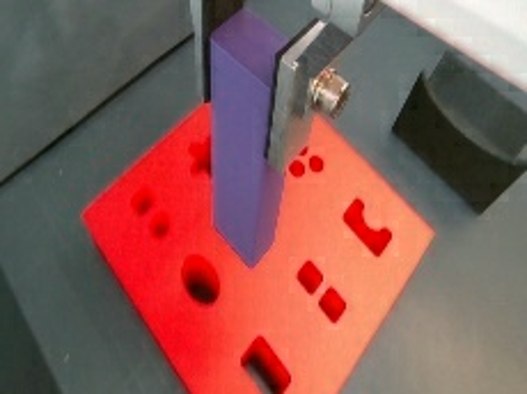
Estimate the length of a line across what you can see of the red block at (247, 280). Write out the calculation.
True size: about 22.8 cm
Edge pixels: (167, 358), (366, 165)
Apparent size = sqrt((366 - 167)^2 + (358 - 165)^2) = 277 px
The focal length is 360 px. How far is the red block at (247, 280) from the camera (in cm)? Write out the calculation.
Distance = focal length * true size / apparent size = 360 * 22.8 / 277 = 29.6 cm
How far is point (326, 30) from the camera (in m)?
0.120
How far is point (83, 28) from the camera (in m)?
0.405
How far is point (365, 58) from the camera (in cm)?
48.2
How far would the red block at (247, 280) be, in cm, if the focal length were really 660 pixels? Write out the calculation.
Distance = focal length * true size / apparent size = 660 * 22.8 / 277 = 54.3 cm
